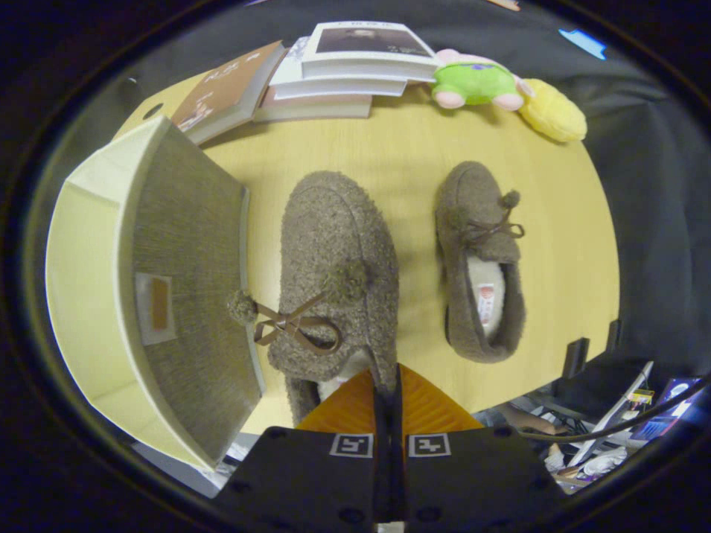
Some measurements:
Estimate the extra distance from the camera to the spot at pixel (558, 205) compared with the spot at pixel (377, 363).
About 18 cm.

Estimate the extra distance from the camera to the spot at pixel (251, 284) compared with the storage box at (189, 296).
About 10 cm.

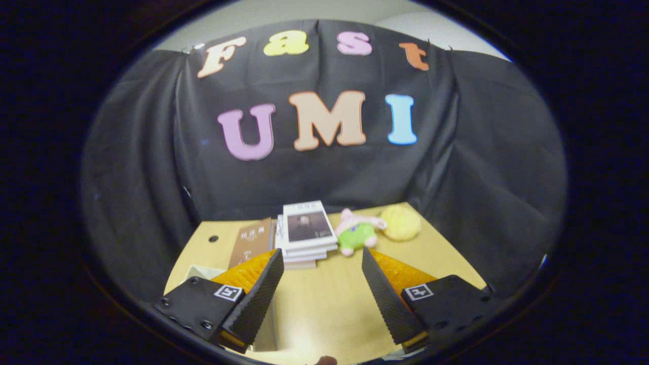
Estimate the extra distance from the camera to the spot at pixel (358, 282) compared with the wooden table at (324, 304).
About 8 cm.

Estimate the extra distance from the camera to the spot at pixel (214, 126) compared with the brown book at (252, 242).
About 13 cm.

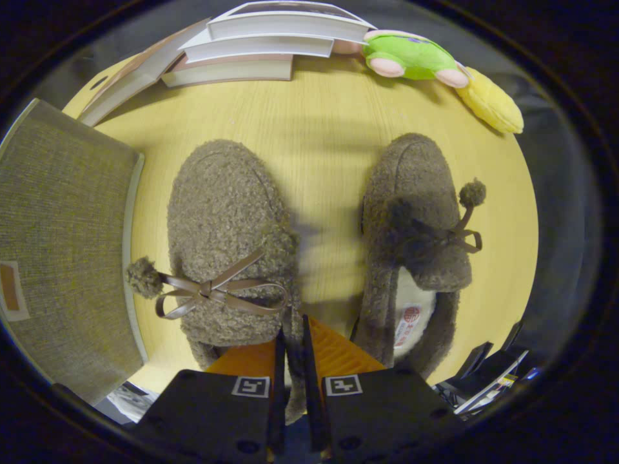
Estimate the extra distance from the camera to the spot at pixel (190, 361) compared with the spot at pixel (312, 342).
About 4 cm.

Estimate the extra distance from the camera to the spot at pixel (418, 333) compared with the spot at pixel (423, 281).
About 4 cm.

